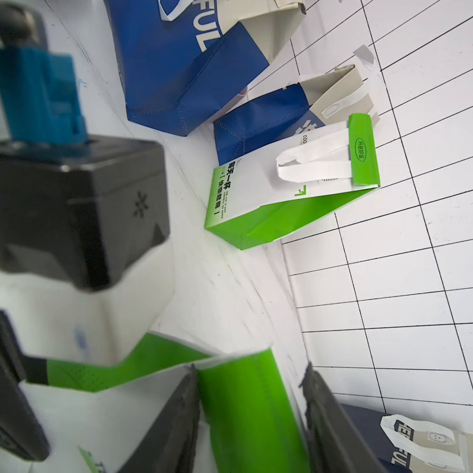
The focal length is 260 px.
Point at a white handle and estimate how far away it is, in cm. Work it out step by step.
Position in the image: (312, 170)
Endpoints: (276, 160), (348, 153)
Span in the image = √((348 - 276)² + (160 - 153)²) = 72 px
Physical span ≈ 9.7 cm
Distance from the camera = focal length · physical span / span in the image = 260 · 9.7 / 72 = 35.0 cm
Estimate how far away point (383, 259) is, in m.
0.555
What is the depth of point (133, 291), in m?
0.062
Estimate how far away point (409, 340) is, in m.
0.535
